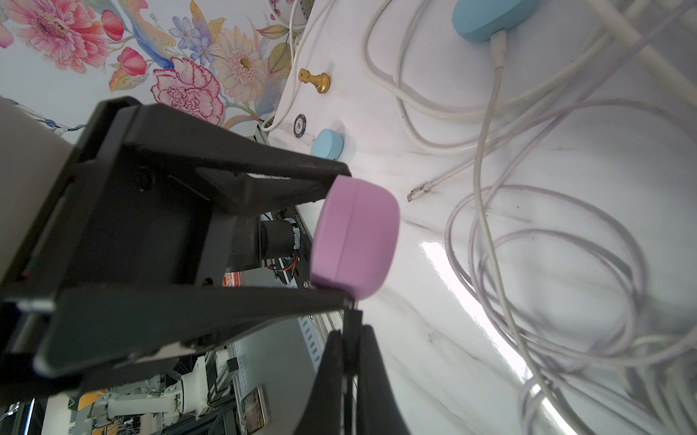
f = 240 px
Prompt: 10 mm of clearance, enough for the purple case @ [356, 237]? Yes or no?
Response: no

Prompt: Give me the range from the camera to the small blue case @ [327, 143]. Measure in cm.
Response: Its depth is about 34.6 cm.

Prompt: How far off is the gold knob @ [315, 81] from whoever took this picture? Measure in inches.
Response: 14.9 in.

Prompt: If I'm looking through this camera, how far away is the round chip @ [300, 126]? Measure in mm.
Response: The camera is 450 mm from the round chip @ [300, 126].

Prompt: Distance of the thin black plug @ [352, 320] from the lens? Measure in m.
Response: Looks like 0.085 m.

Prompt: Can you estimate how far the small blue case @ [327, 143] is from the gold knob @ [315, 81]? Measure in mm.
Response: Just about 106 mm.

